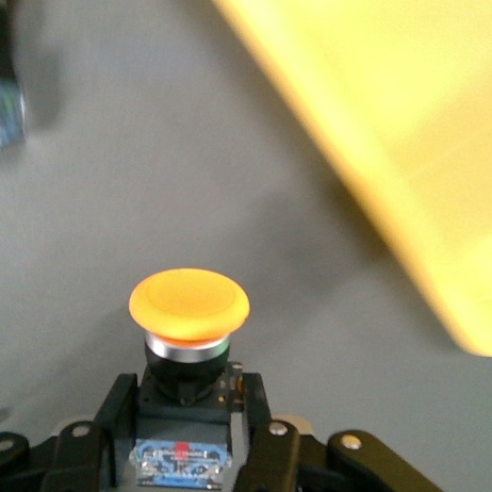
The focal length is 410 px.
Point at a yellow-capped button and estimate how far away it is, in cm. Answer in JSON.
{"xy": [181, 304], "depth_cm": 13.5}
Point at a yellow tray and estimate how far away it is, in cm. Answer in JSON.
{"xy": [419, 95], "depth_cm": 21.4}
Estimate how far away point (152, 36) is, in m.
0.195
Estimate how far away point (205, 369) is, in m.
0.137
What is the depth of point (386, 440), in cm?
29.9
